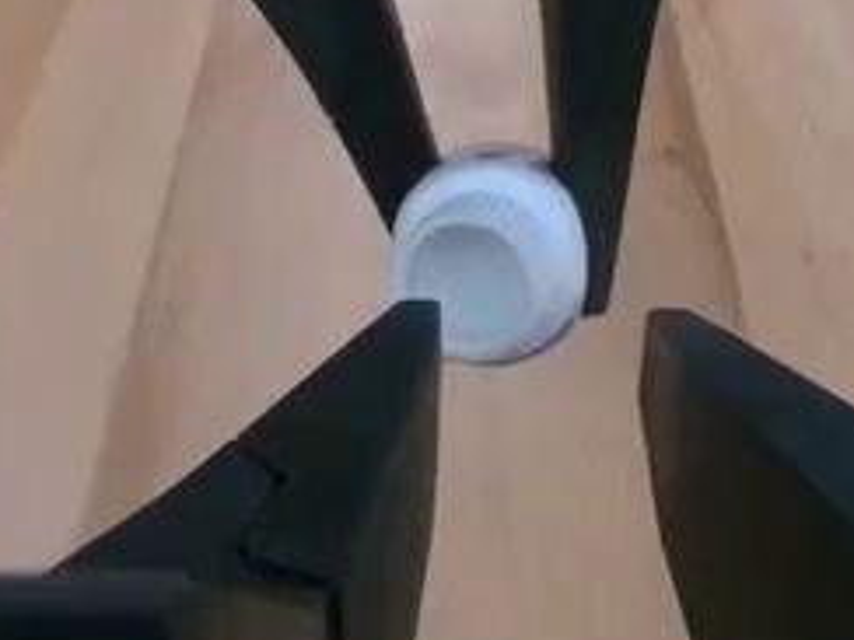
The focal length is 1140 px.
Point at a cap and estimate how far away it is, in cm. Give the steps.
Pixel: (495, 257)
Endpoints: (484, 156), (498, 366)
Apparent size = sqrt((498 - 484)**2 + (366 - 156)**2) = 210 px
Actual size ~ 2.4 cm
Depth = focal length * actual size / apparent size = 1140 * 2.4 / 210 = 13.0 cm
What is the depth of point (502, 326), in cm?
13.0
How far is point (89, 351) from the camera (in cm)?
25.0
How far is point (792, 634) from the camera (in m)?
0.071
